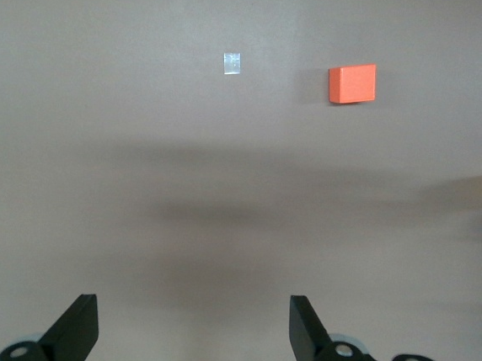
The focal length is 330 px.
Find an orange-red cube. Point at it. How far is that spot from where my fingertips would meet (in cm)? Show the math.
Where the fingertips would meet: at (194, 302), depth ≈ 16.4 cm
Orange-red cube: at (351, 83), depth ≈ 45.3 cm
Ahead = object depth - fingertip depth = 45.3 - 16.4 = 28.9 cm
Right of the fingertips ≈ 20.1 cm
Down from the fingertips ≈ -19.6 cm
Distance = √(ahead² + right² + down²) = √(28.9² + 20.1² + (-19.6)²) = 40.3 cm
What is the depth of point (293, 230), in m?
0.562
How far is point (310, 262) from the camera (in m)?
0.577
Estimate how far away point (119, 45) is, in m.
0.489
